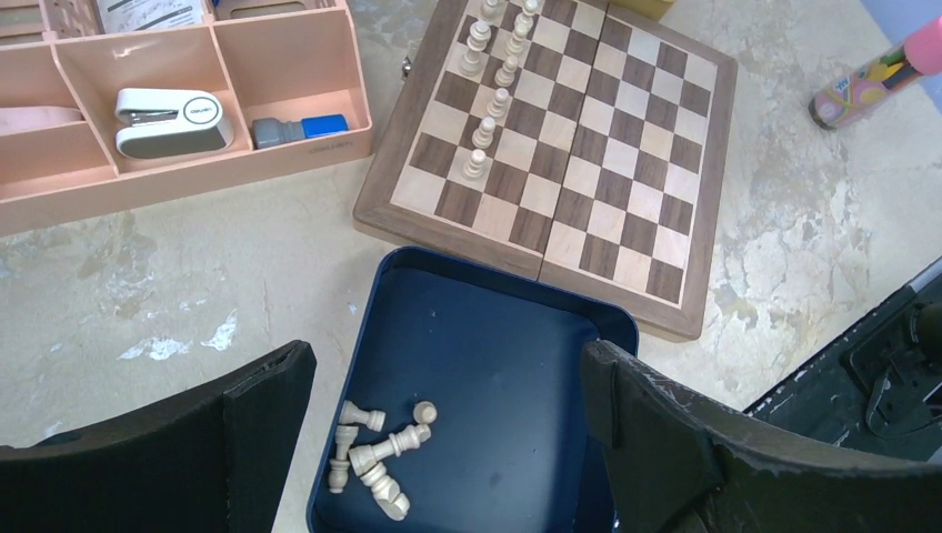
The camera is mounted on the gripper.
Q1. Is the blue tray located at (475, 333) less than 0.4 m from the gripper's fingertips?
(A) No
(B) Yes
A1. (B) Yes

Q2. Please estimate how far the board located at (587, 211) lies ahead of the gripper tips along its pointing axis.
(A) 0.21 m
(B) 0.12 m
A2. (A) 0.21 m

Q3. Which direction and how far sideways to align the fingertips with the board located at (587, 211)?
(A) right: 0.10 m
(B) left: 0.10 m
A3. (A) right: 0.10 m

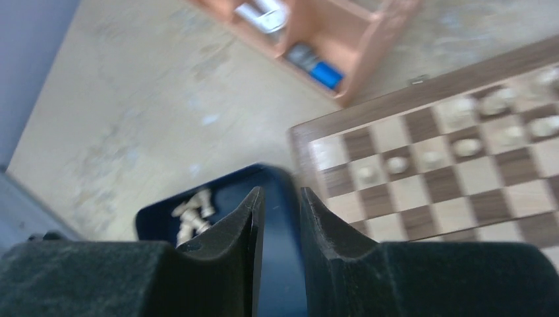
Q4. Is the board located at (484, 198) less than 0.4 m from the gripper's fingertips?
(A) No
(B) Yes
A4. (B) Yes

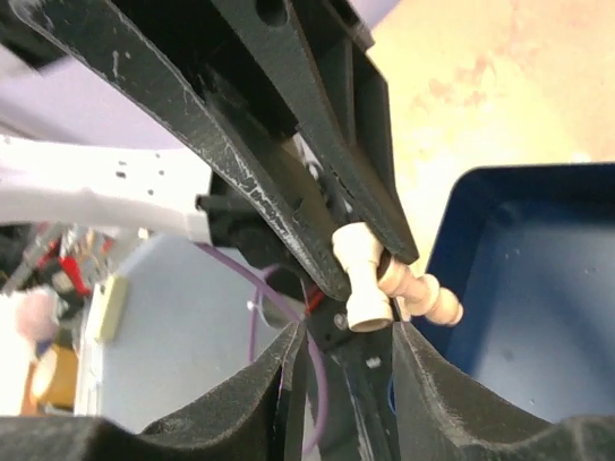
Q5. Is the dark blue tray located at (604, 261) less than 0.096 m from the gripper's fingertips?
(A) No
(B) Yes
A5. (A) No

